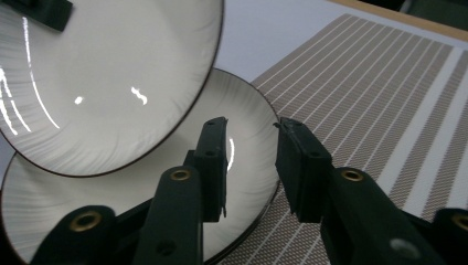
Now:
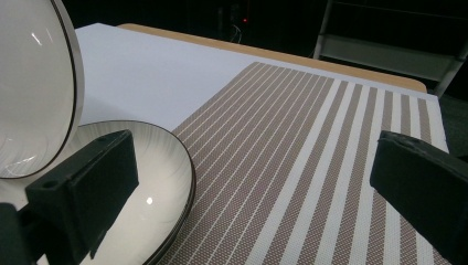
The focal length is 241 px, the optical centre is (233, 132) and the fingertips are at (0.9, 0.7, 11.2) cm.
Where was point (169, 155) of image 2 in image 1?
[250, 111]
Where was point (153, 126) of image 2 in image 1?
[232, 76]
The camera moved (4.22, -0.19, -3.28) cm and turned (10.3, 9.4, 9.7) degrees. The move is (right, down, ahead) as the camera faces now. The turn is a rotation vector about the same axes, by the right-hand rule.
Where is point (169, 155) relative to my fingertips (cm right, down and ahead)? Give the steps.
In image 1: (250, 111)
Lens distortion: small
With the camera's turn undone = (250, 111) rotated by (-10.3, -9.4, -9.7) degrees = (210, 155)
Shift in x = 210 - 169 = 41 px
Pixels from centre = 210 - 233 = -23 px
Depth = (focal length · move right - pixels from centre · move ahead) / shift = (241 · 4.22 - (-23) · (-3.28)) / 41 = (1017.02 - 75.44) / 41 = 941.58 / 41 = 23.0 cm
Right of the camera = (x - centre x) · depth / focal length = (169 - 233) · 23.0 / 241 = -6.1 cm
Down from the camera = (y - centre y) · depth / focal length = (155 - 132) · 23.0 / 241 = 2.2 cm
From the fingertips = (right, down, depth) - fingertips = (-6.1, 2.2, 23.0) - (0.9, 0.7, 11.2) = (-7.0, 1.5, 11.8) cm
Between the fingers? no
